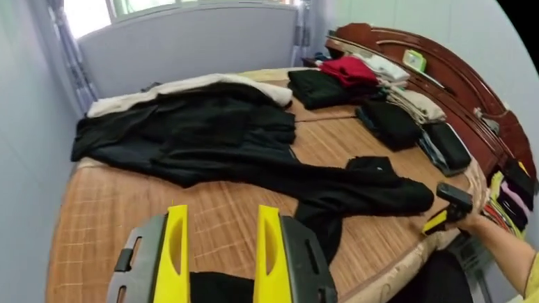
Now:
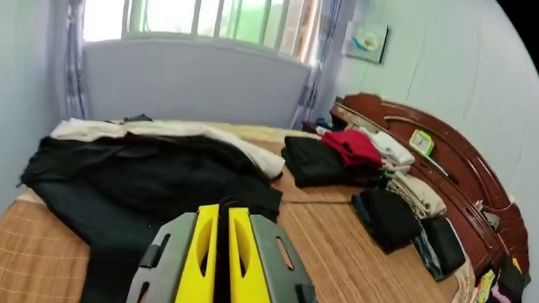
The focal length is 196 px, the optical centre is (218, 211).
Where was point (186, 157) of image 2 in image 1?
[213, 99]
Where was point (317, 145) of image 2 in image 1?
[318, 75]
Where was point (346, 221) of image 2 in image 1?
[353, 130]
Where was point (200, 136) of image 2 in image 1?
[219, 82]
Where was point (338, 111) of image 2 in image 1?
[333, 44]
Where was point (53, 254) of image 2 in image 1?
[128, 192]
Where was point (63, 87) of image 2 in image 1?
[69, 83]
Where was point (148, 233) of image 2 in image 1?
[203, 154]
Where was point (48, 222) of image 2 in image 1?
[114, 174]
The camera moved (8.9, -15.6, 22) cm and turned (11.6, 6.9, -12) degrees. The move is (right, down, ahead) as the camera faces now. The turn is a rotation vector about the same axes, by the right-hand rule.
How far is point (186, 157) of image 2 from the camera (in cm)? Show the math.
In image 1: (213, 99)
Lens distortion: too large to triangulate
Estimated depth ≈ 77.9 cm
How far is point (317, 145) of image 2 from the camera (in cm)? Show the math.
In image 1: (318, 75)
Lens distortion: too large to triangulate
Estimated depth ≈ 121.0 cm
